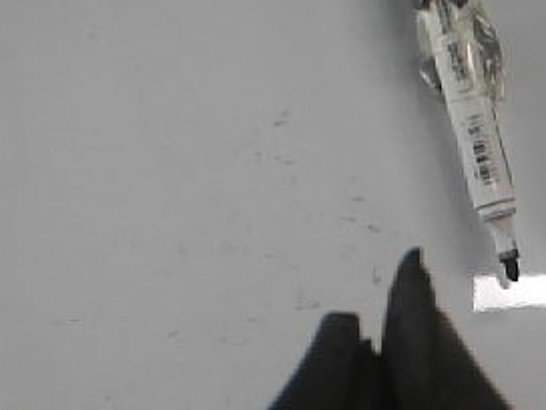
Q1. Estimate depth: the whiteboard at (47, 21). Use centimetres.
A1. About 37.1 centimetres.

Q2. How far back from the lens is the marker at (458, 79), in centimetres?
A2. About 30.0 centimetres.

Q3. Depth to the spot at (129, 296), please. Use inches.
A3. About 13.8 inches.

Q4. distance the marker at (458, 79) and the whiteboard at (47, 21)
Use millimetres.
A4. About 159 millimetres.

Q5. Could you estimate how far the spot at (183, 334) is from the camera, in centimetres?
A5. About 34.7 centimetres.

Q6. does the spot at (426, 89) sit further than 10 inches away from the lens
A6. Yep.

